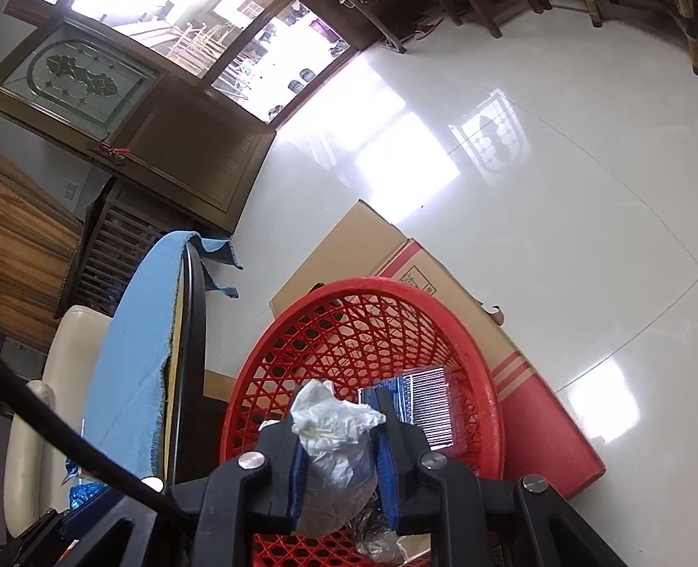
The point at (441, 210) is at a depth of 98.4 centimeters.
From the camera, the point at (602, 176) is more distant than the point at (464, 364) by 48.0 centimeters.
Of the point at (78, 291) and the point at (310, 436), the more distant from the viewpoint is the point at (78, 291).
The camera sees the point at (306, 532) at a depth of 8.7 centimeters.
